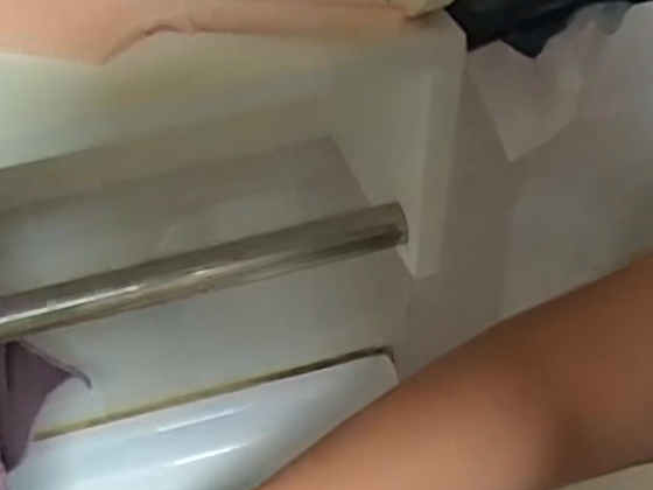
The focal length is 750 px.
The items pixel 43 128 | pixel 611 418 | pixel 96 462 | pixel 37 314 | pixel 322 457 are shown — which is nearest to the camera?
pixel 43 128

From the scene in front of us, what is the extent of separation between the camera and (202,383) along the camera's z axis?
0.530m

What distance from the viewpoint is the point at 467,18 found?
0.864 ft

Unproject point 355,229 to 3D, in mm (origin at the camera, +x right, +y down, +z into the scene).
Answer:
(11, -7, 324)

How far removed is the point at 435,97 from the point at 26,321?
0.597ft

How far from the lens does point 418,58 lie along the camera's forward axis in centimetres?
25.3

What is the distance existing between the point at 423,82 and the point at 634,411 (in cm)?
17.1

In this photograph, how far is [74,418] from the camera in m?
0.509

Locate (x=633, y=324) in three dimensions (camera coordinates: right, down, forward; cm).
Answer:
(12.1, 3.1, 31.9)

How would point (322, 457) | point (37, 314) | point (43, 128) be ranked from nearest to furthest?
1. point (43, 128)
2. point (37, 314)
3. point (322, 457)

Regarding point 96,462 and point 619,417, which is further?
point 96,462

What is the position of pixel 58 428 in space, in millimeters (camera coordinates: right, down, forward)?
(-186, 127, 509)

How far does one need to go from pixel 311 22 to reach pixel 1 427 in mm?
250

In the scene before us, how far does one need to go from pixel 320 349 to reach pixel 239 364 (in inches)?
2.32

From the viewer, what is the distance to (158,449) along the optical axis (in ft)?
1.726

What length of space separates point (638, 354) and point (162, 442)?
1.086 ft

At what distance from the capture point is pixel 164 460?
527 mm

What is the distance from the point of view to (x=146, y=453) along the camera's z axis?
525mm

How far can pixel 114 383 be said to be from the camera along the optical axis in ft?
1.652

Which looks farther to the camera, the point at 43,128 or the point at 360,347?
the point at 360,347

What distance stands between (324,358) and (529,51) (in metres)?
0.278

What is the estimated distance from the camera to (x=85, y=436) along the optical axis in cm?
51.5

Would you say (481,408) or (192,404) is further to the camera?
(192,404)
